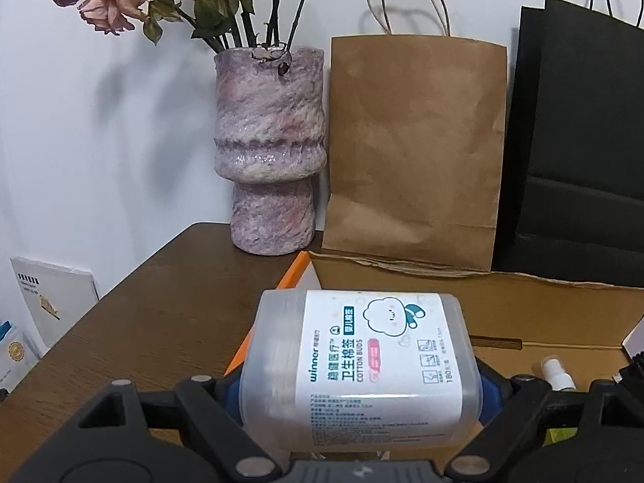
**For the brown paper bag near 416,105 to reach the location of the white label near 378,372, what distances along the camera's left/right, up/down and forward/back are needed? (in centimeters) Roughly is fine.**
Left by 5 cm, down by 21 cm, back by 26 cm.

**For grasp planning: is the width of the white label more than 10 cm? Yes or no?**
No.

